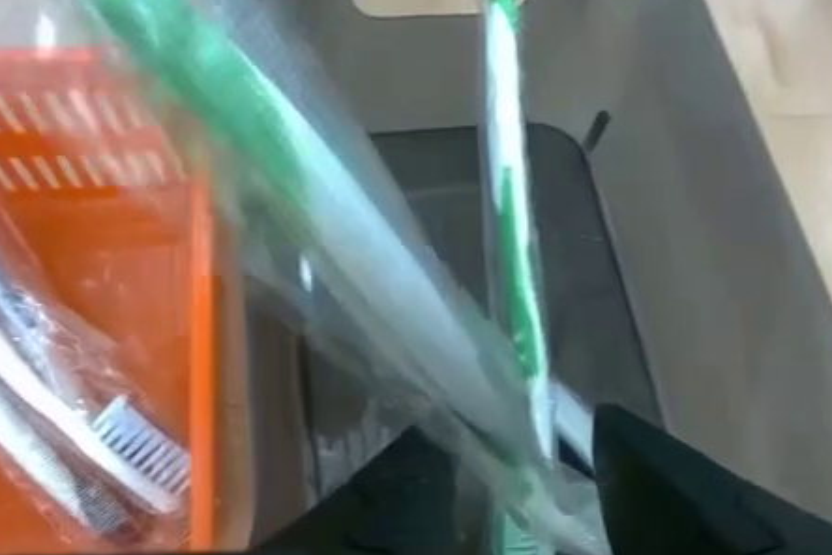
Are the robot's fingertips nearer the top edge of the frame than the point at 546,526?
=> yes
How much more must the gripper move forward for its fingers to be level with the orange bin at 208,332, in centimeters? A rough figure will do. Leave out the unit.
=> 3
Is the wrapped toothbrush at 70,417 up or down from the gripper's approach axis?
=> down
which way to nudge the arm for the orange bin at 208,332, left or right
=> left
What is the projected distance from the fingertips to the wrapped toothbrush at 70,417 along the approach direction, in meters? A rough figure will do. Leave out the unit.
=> 0.04
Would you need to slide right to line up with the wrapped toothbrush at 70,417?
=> no
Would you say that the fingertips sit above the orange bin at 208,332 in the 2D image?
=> no
